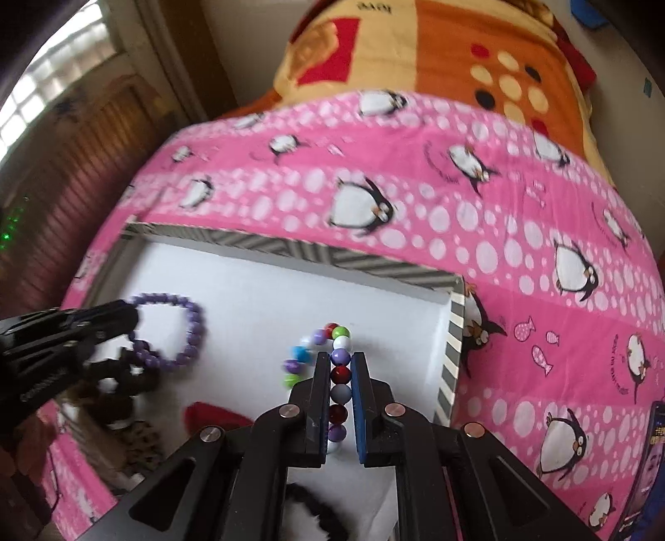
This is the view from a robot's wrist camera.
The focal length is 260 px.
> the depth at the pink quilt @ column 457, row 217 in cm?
17.9 centimeters.
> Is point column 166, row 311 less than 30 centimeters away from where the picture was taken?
Yes.
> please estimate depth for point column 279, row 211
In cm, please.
21.3 centimeters.
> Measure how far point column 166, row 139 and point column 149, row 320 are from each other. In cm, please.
53.4 centimeters.
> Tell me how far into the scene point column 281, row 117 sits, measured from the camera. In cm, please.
26.6 centimeters.
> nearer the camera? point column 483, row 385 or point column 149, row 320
Point column 483, row 385.
